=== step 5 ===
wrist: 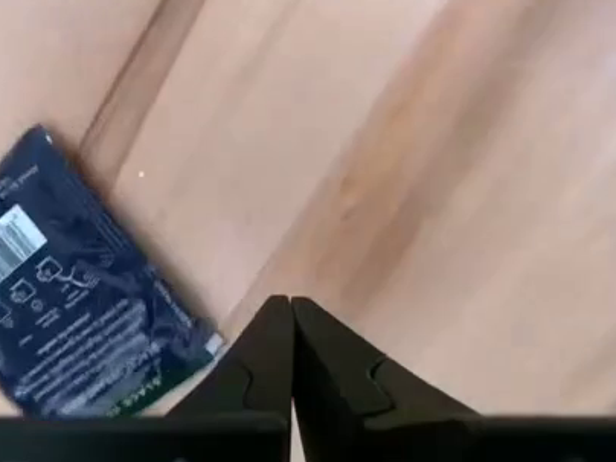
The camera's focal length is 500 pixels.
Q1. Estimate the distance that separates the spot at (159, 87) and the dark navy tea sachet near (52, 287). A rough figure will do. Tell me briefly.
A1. Somewhere around 2 inches.

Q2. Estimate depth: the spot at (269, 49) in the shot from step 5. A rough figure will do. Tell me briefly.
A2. 4 inches or so.

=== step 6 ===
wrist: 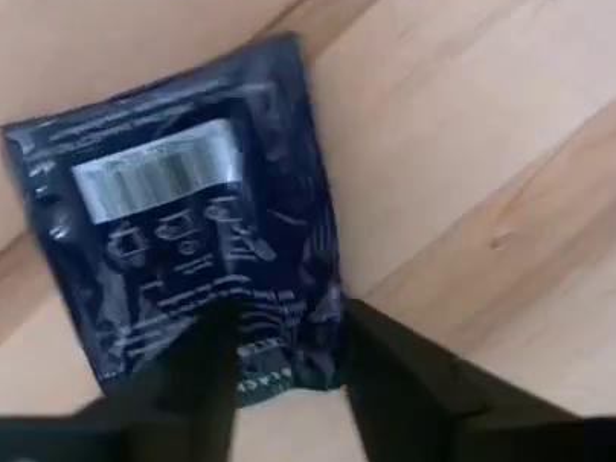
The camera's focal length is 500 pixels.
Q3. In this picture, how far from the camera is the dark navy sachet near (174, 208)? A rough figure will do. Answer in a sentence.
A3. The depth is 3 inches.

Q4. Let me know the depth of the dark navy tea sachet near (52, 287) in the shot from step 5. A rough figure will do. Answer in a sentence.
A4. I'd say 5 inches.

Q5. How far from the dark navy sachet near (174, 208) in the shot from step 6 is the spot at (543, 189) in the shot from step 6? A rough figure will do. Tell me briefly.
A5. About 3 inches, straight-line.

